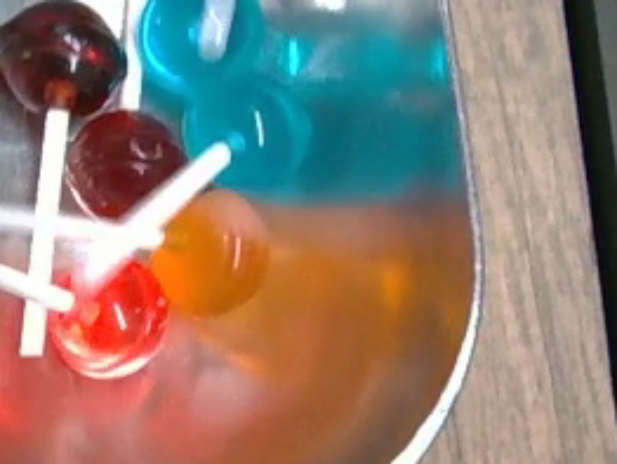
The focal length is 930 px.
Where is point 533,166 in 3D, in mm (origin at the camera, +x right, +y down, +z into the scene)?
(56, -16, 250)

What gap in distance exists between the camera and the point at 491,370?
0.250 metres

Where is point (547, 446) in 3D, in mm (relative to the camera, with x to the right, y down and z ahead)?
(62, 57, 252)

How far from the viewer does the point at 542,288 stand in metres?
0.251

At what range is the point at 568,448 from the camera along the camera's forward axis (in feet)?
0.827

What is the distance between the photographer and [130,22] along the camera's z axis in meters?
0.210

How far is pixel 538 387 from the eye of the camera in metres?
0.251

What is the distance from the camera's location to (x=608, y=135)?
250mm

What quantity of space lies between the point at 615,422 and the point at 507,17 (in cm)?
10.9

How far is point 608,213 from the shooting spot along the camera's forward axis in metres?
0.252

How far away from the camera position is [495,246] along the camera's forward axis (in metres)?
0.250

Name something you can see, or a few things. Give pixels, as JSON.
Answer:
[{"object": "candies", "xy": [111, 184]}]

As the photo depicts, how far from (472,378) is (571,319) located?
29mm
